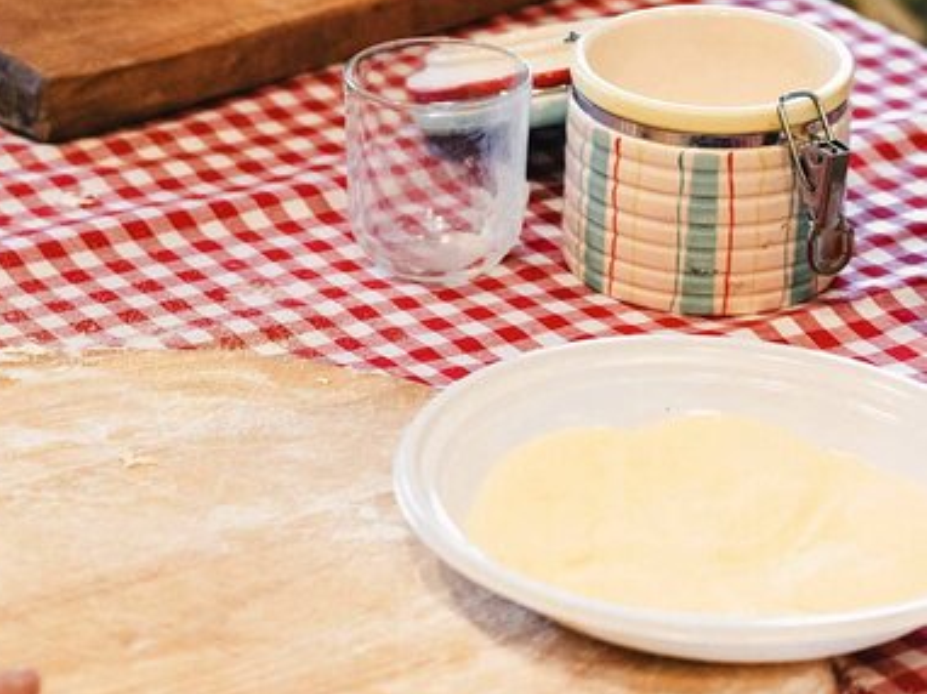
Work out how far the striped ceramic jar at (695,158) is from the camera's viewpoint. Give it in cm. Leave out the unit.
131.5
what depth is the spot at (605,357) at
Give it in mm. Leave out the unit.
1253
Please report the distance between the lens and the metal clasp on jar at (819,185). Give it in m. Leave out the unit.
1.326
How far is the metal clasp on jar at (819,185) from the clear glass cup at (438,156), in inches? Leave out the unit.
5.9
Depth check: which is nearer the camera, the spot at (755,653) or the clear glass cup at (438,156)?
spot at (755,653)
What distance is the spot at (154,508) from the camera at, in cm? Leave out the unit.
120.5
